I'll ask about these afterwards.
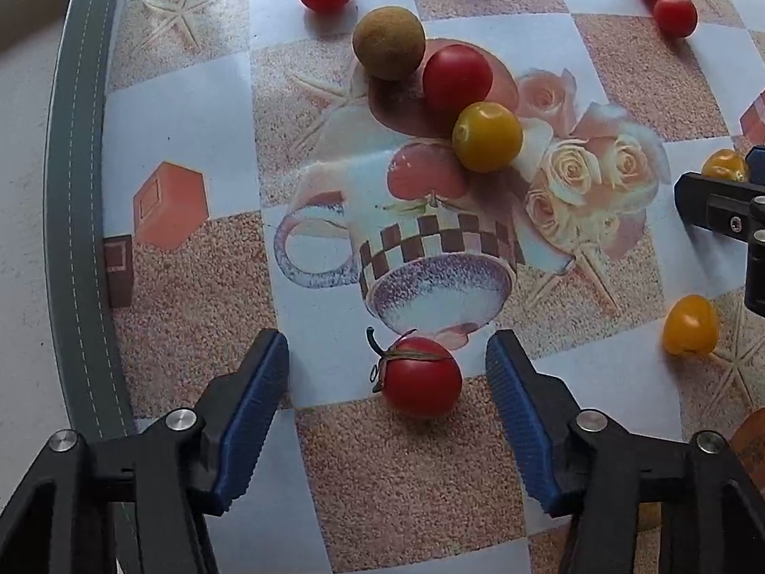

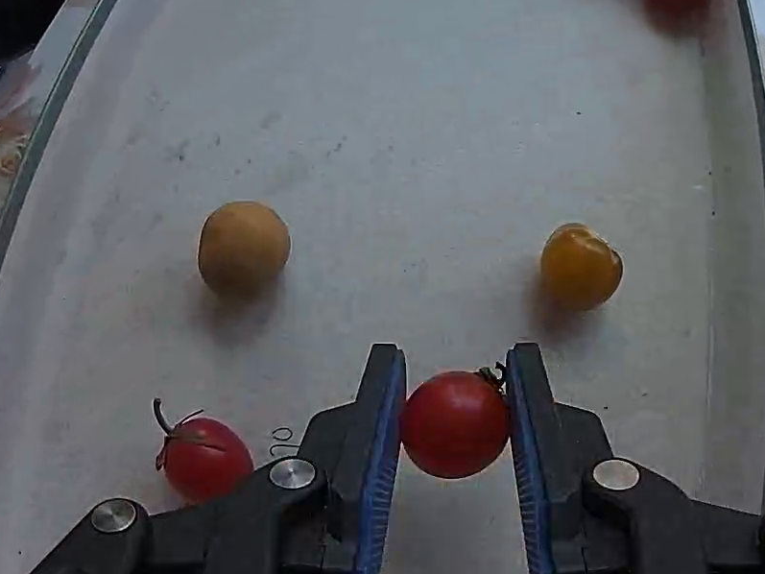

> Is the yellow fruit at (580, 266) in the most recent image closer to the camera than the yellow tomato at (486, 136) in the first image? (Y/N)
N
